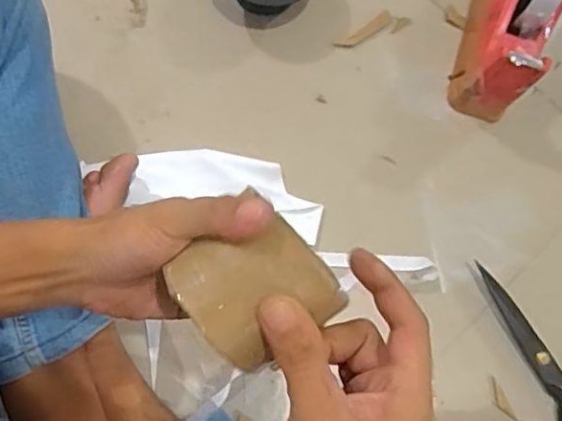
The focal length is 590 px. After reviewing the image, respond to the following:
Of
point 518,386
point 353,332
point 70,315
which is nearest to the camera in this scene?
point 353,332

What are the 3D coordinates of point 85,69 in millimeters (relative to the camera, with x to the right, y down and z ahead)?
(-207, -149, 600)

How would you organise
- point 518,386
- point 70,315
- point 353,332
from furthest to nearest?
point 518,386 > point 70,315 > point 353,332

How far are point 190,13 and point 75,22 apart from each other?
0.407ft

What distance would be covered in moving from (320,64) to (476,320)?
0.304 m

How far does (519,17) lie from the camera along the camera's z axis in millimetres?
604

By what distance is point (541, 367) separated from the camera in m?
0.591

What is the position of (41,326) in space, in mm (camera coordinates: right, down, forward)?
(-186, 91, 429)

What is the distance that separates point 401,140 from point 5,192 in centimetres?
40.2

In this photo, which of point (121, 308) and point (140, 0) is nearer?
point (121, 308)

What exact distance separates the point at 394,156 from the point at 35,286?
0.415m

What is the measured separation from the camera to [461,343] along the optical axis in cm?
59.1

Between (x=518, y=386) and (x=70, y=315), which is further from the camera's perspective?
(x=518, y=386)

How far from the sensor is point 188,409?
20.64 inches

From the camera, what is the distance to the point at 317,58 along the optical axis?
65.0 centimetres

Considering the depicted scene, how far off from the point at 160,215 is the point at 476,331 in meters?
0.399

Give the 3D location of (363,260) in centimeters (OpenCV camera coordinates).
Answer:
(4.2, 2.7, 32.4)

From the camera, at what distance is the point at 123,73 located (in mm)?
608

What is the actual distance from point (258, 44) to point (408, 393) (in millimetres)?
449

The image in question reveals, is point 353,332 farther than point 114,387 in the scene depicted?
No

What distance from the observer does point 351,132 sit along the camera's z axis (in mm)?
637

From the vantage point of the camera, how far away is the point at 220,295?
29.6 cm

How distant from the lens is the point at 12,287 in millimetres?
327
